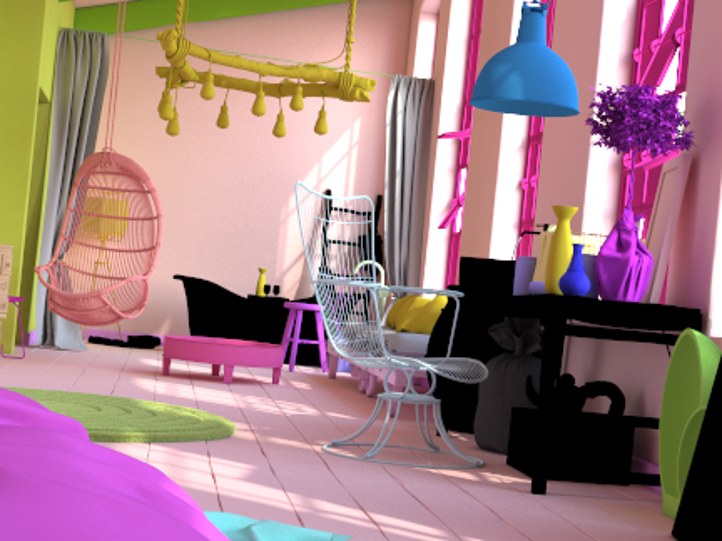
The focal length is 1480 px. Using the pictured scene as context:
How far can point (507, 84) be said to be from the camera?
682cm

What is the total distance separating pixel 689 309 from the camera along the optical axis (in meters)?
6.07

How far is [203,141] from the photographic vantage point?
591 inches

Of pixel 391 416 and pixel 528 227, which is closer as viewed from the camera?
pixel 391 416

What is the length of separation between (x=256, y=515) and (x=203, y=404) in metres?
3.92

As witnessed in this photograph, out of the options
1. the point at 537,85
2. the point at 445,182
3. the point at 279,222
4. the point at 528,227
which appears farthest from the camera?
the point at 279,222

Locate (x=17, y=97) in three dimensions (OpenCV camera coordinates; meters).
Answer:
(-2.65, -1.34, 11.59)

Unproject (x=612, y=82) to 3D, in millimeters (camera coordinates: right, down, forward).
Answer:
(1394, -1040, 8176)

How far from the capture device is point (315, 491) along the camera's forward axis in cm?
545

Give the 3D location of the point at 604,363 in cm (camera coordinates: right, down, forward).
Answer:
(123, 47, 747)

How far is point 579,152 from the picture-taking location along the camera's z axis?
8.34m

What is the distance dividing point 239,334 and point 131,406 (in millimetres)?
6170

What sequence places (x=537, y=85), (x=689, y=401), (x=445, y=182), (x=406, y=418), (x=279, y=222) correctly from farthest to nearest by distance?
(x=279, y=222)
(x=445, y=182)
(x=406, y=418)
(x=537, y=85)
(x=689, y=401)

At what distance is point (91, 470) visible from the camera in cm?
286

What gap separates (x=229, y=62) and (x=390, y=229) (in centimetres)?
354

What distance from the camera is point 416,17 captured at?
1491 cm

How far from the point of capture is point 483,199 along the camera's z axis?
10.8 m

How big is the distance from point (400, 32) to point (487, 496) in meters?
10.1

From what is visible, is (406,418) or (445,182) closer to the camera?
(406,418)

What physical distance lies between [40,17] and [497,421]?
5897mm

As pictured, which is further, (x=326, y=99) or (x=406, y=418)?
(x=326, y=99)

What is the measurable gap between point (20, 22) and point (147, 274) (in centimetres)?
226

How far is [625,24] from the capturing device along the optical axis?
8.19m
